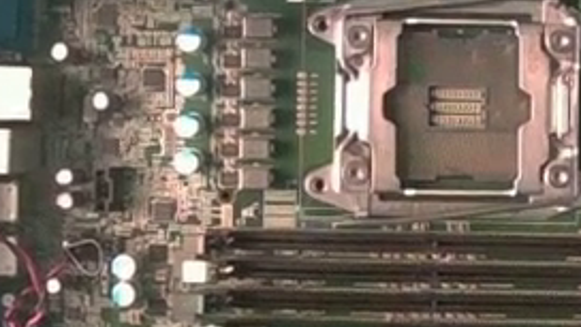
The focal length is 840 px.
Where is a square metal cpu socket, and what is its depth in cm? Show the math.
Location: (458, 90)
Edges: (336, 105), (577, 105)
Size in pixels = 577 - 336 = 241 px
True size ≈ 8.3 cm
Depth = focal length * true size / size in pixels = 840 * 8.3 / 241 = 28.9 cm
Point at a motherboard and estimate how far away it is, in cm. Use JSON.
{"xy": [404, 122], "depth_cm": 29.2}
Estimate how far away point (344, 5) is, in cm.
29.4
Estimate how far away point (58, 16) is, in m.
0.295
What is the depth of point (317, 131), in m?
0.294
